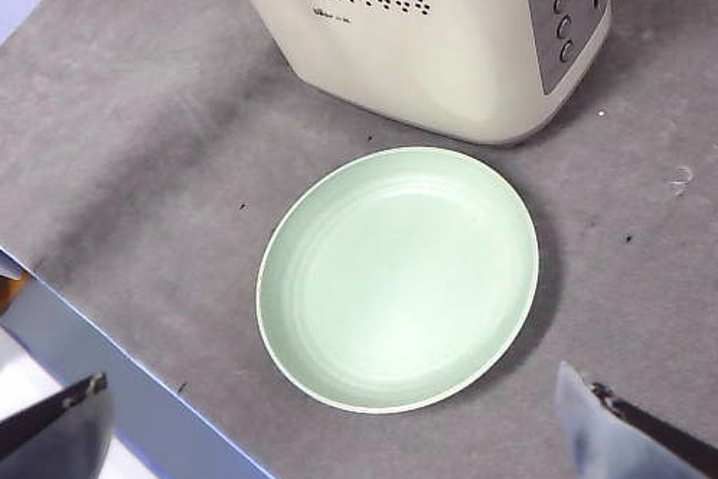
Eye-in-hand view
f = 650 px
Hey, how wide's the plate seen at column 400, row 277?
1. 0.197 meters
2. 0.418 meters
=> 1. 0.197 meters
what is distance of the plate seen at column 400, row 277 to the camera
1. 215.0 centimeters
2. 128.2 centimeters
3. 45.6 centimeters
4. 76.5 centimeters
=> 3. 45.6 centimeters
